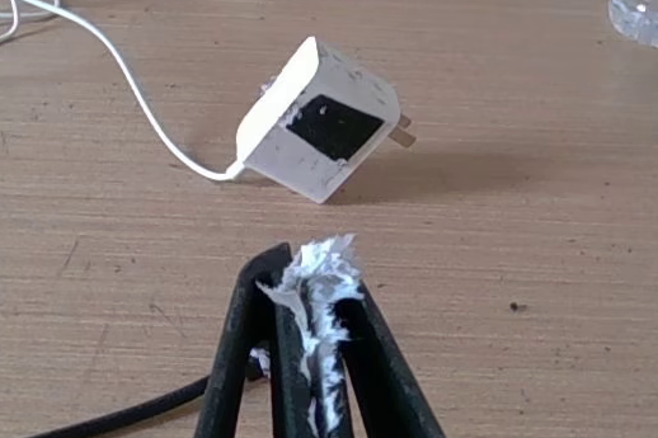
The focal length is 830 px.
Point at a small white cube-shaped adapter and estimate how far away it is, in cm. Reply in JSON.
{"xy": [323, 116], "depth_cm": 33.3}
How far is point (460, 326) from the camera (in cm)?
32.3
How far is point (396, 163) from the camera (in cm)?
39.8
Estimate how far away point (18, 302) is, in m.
0.32
